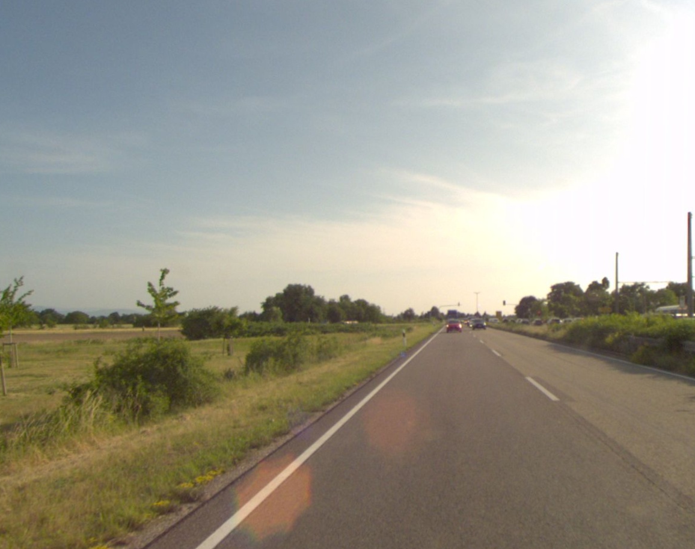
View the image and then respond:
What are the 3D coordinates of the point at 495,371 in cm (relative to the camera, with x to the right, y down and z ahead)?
(453, 291, 1571)

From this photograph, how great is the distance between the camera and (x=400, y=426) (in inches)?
331

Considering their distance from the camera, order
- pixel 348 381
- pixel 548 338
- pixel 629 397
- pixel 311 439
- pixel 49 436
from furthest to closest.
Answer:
pixel 548 338
pixel 348 381
pixel 49 436
pixel 629 397
pixel 311 439

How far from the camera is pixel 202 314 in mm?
69005

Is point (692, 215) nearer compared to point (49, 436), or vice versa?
point (49, 436)

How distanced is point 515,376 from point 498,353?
8815 millimetres

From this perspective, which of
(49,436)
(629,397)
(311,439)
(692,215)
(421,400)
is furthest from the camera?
(692,215)

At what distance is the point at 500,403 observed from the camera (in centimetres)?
1011

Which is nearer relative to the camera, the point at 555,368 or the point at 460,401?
the point at 460,401

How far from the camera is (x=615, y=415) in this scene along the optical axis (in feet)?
26.6

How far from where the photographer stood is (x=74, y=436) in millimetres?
11993

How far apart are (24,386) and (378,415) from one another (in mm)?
19434

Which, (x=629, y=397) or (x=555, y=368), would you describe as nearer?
(x=629, y=397)

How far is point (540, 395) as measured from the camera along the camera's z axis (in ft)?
34.9

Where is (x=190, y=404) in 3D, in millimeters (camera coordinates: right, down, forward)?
(-3901, 3484, 15225)

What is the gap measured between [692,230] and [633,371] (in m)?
39.8

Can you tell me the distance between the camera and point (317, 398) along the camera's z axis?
12509 mm

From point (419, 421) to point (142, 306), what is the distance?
24.4 meters

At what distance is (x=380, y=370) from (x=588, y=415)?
10365mm

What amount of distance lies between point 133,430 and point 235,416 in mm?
3478

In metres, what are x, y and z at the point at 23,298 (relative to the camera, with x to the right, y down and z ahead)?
(-18.13, 1.64, 36.25)

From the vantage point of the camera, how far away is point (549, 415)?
8.45 m

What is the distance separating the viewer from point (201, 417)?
12268mm
